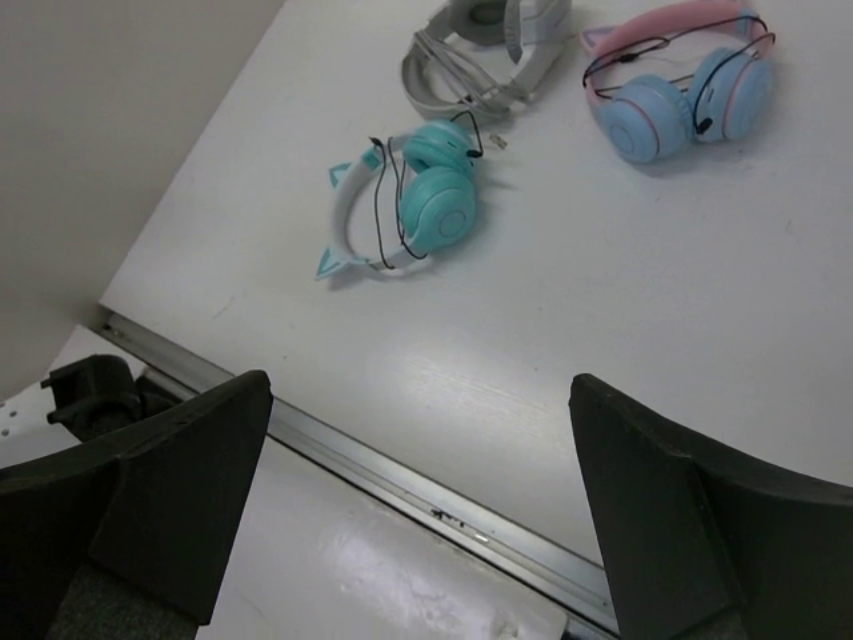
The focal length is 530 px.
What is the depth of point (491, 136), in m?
0.63
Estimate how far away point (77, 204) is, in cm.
75.0
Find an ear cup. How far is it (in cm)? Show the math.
Location: (647, 120)
Opposite edges: (625, 86), (672, 154)
Apparent size = √((672 - 625)² + (154 - 86)²) = 83 px
True size ≈ 8.0 cm
Distance from the camera = focal length × true size / apparent size = 530 × 8.0 / 83 = 51.1 cm
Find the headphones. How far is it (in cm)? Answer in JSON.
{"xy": [531, 27], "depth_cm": 57.6}
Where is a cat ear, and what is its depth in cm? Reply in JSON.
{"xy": [591, 36], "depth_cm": 60.3}
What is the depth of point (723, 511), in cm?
6.9
